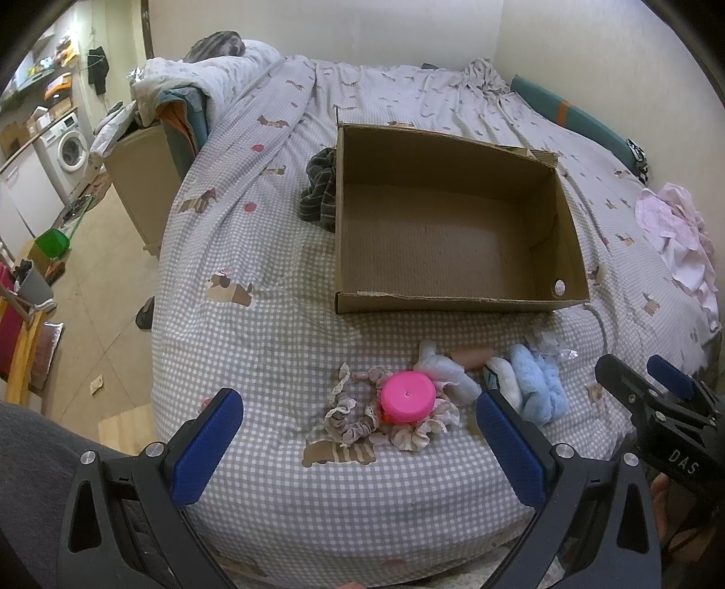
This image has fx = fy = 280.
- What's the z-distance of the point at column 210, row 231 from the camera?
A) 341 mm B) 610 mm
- A) 341 mm
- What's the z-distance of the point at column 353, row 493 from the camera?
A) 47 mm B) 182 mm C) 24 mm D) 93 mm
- B) 182 mm
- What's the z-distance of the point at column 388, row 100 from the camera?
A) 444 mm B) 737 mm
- B) 737 mm
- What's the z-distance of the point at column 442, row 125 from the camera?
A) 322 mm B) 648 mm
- B) 648 mm
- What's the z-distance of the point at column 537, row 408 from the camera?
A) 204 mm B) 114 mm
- A) 204 mm
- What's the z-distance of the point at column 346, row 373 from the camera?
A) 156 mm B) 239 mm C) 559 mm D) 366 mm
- B) 239 mm
